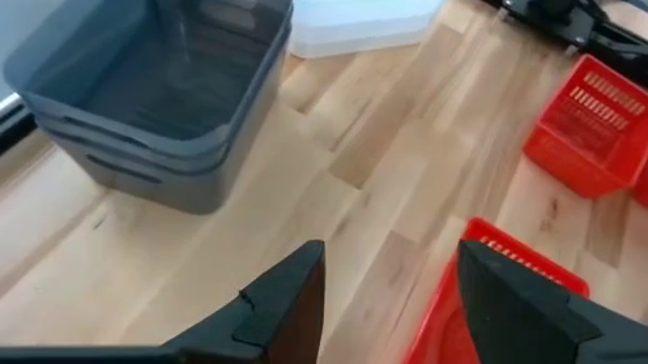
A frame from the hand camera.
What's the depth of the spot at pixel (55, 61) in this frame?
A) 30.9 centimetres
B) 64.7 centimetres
A
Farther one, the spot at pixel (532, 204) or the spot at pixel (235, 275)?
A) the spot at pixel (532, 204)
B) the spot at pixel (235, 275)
A
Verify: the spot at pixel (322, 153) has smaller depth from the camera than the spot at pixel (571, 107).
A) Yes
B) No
A
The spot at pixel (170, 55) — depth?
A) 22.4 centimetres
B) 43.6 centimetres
B
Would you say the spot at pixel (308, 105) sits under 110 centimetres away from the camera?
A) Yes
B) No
A
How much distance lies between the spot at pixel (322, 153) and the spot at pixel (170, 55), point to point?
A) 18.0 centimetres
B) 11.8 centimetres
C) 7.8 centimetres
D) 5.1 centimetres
A
